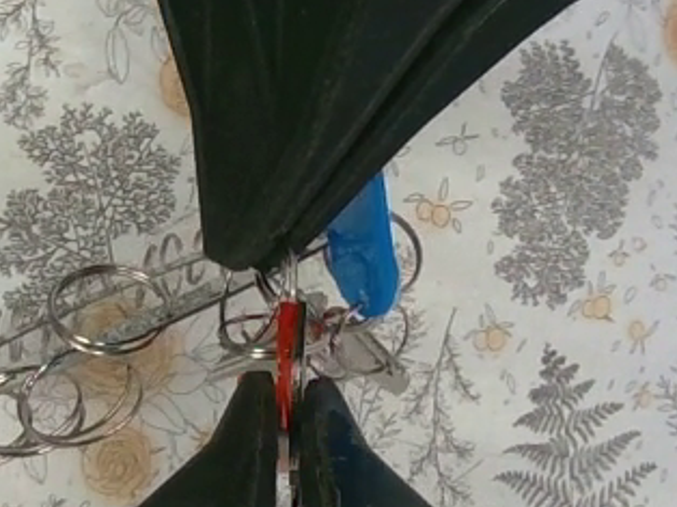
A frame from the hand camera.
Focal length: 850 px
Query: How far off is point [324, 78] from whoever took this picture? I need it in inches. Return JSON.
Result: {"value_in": 4.6}
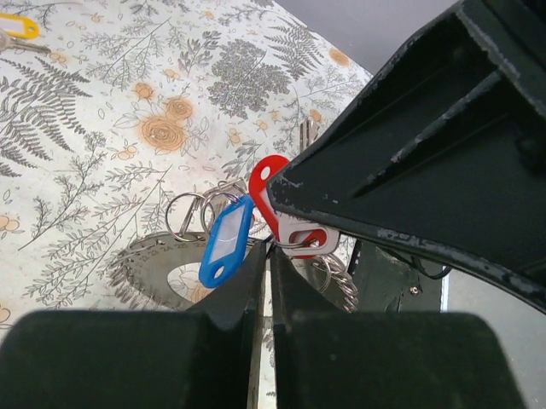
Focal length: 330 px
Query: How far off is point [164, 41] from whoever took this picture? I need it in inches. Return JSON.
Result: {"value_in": 15.5}
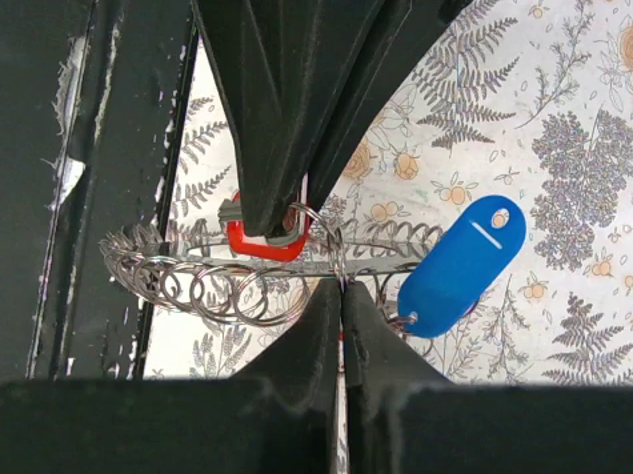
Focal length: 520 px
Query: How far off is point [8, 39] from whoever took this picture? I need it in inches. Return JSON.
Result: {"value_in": 13.0}
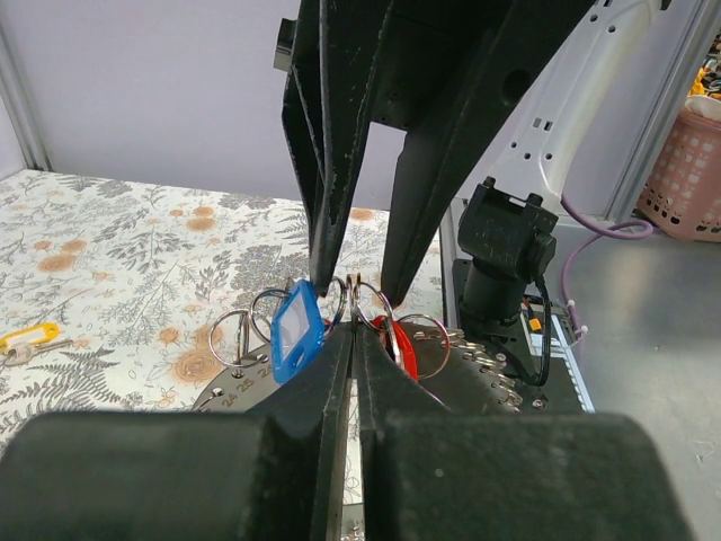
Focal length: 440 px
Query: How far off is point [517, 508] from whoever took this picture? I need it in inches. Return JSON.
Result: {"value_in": 1.2}
